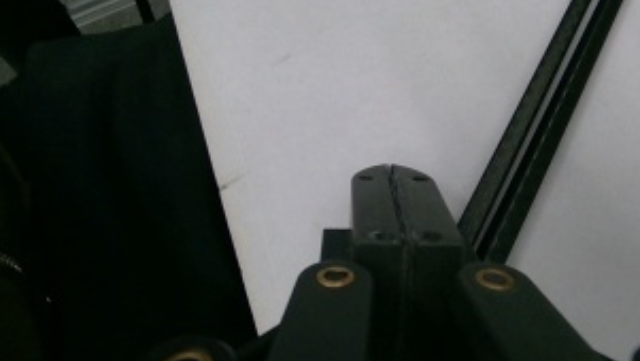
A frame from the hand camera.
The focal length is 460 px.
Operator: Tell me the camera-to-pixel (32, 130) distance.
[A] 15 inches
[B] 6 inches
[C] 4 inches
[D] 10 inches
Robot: [D] 10 inches
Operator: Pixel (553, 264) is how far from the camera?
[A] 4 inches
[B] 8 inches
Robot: [A] 4 inches
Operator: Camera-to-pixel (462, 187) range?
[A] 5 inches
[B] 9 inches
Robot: [A] 5 inches
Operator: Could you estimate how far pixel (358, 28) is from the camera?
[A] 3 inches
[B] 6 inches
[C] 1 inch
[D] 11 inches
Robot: [B] 6 inches
